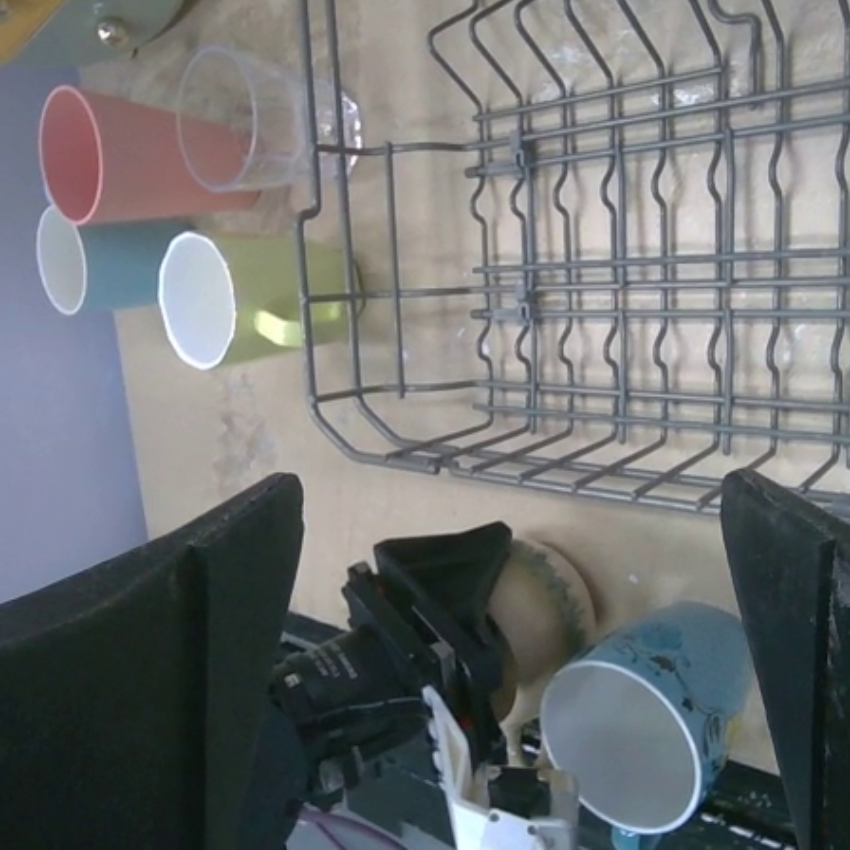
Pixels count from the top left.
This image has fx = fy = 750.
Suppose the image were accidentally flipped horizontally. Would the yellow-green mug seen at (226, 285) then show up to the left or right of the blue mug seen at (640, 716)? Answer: Right
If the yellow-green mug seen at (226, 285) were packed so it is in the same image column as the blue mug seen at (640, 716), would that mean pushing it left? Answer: No
